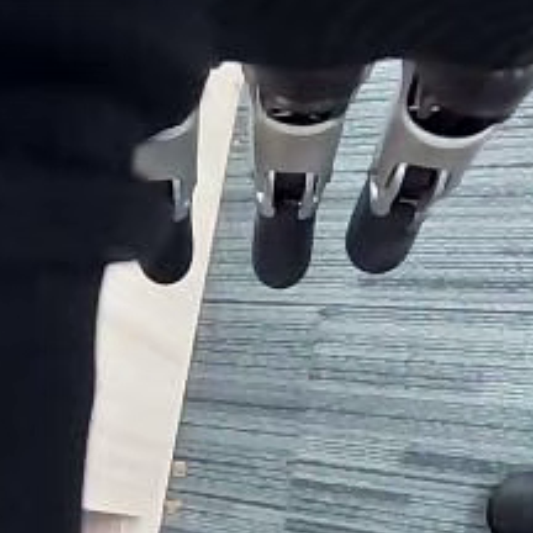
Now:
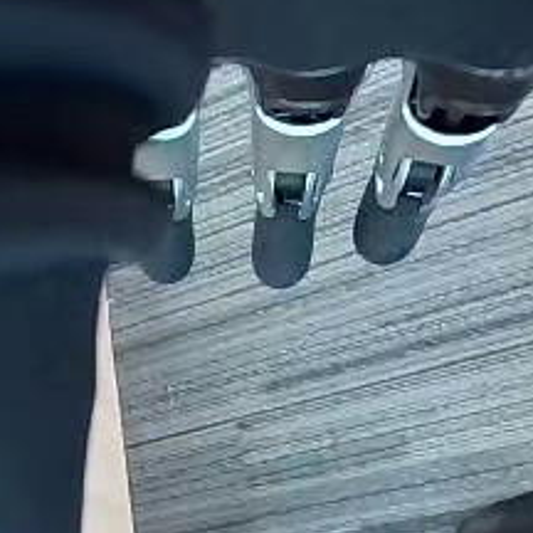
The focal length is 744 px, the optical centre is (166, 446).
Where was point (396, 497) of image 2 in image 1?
[450, 430]
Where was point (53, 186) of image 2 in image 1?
on the gripper
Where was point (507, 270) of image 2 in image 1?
out of view
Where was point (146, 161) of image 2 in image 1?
on the gripper
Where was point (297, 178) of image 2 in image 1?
on the gripper
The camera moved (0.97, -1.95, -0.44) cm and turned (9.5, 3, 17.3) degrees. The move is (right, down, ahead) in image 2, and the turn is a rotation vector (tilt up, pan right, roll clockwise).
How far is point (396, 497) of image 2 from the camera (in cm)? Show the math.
Same point in image 1: (450, 430)
Lens distortion: small
Corrected for the turn = (450, 430) rotated by (-9.5, -3, -17.3) degrees = (408, 474)
Disparity in y = 474 − 497 = -23 px
Pixels from centre = 474 − 446 = 28 px
Depth = (focal length × move down − pixels from centre × move ahead) / disparity = (744 × (-1.95) − 28 × (-0.44)) / (-23) = (-1450.8 − (-12.32)) / (-23) = -1438.48 / (-23) = 62.5 cm
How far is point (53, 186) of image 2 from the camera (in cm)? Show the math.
Same point in image 1: it moves with the camera, so can't triangulate
Depth ≈ 4.8 cm
